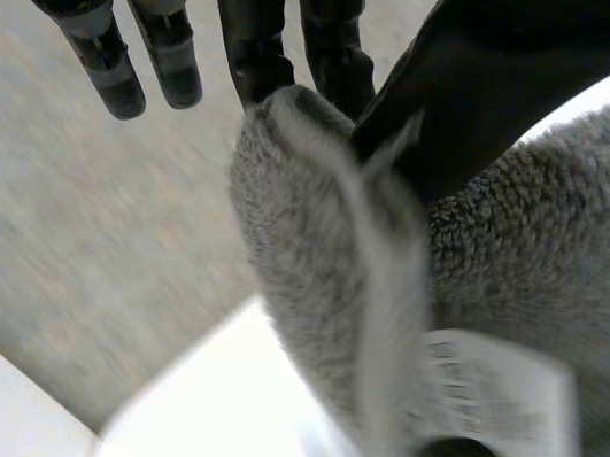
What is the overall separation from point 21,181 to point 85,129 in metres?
0.102

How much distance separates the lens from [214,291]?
65.4cm

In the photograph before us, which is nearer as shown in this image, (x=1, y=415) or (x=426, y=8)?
(x=1, y=415)

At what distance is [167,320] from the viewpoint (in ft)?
2.108

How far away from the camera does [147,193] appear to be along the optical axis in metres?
0.610

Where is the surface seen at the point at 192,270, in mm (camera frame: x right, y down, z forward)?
(-159, 60, 642)

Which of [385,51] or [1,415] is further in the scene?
[385,51]

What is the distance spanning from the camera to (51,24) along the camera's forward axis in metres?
0.551

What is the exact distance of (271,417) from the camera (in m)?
0.417

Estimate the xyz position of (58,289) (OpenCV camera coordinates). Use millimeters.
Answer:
(-325, 81, 597)

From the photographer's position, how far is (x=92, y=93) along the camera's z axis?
1.884 ft

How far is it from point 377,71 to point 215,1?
247 millimetres

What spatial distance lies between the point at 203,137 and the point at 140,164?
0.298ft

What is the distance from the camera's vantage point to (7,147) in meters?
0.558

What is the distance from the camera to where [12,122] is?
0.556 meters

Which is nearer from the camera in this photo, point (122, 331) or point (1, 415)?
point (1, 415)

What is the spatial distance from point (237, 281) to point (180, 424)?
0.702 ft

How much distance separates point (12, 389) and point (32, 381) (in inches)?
2.36

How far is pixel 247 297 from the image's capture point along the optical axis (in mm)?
669

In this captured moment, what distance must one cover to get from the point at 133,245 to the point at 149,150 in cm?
12.9

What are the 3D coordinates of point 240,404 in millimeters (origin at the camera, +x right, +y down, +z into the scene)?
(-66, 183, 465)
